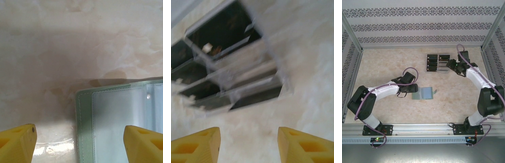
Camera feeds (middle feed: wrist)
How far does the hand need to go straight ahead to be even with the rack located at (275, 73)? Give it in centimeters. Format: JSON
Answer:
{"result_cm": 14.5}
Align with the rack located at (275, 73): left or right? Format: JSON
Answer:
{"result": "right"}
